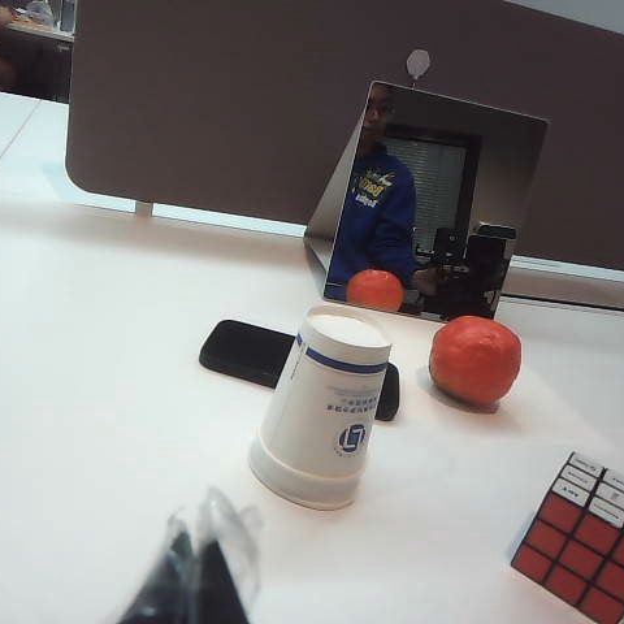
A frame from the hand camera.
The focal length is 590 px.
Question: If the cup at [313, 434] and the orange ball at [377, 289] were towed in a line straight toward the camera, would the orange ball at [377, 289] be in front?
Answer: no

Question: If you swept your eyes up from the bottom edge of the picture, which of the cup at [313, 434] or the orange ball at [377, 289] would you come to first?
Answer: the cup

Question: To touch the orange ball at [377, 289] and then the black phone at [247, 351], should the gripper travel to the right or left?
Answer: left

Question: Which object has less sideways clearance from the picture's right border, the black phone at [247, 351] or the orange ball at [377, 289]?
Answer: the orange ball

